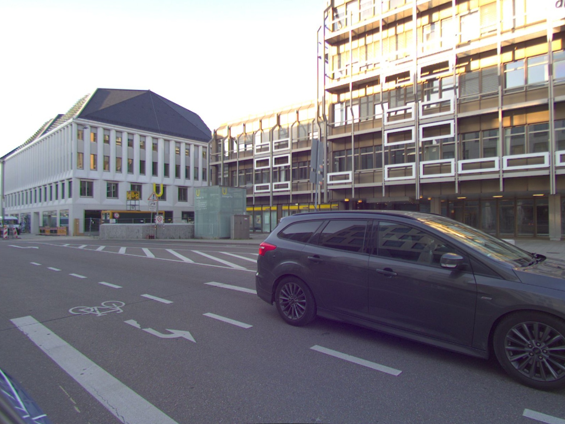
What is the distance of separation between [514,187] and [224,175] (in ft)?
105

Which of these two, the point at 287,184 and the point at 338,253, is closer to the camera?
the point at 338,253

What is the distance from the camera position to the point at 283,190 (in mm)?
34847

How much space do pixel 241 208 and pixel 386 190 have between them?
1159 cm

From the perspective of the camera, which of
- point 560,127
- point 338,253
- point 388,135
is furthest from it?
point 388,135

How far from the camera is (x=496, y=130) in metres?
22.7

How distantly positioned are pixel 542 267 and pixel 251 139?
3780cm

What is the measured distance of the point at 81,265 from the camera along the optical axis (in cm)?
1118

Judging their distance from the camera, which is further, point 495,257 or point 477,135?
point 477,135

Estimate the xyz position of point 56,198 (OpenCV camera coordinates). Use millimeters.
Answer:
(-29011, -1676, 45942)

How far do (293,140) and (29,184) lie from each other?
4508 centimetres

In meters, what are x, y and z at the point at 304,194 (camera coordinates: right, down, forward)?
(2.12, -1.64, 33.22)

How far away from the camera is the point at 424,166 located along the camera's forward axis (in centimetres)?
2505

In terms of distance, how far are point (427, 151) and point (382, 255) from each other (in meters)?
23.9

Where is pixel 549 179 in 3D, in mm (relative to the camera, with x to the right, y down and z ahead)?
(15705, -1847, 20384)

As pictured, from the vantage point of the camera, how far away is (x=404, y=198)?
26762 millimetres

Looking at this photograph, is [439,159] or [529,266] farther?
[439,159]

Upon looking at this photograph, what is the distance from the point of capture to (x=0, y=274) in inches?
380

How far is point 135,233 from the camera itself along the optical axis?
2743 cm

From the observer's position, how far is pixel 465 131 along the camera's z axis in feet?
76.2

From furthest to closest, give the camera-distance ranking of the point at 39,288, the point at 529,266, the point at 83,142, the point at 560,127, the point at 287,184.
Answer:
the point at 83,142 → the point at 287,184 → the point at 560,127 → the point at 39,288 → the point at 529,266

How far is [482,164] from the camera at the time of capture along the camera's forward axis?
888 inches

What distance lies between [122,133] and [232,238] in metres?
27.1
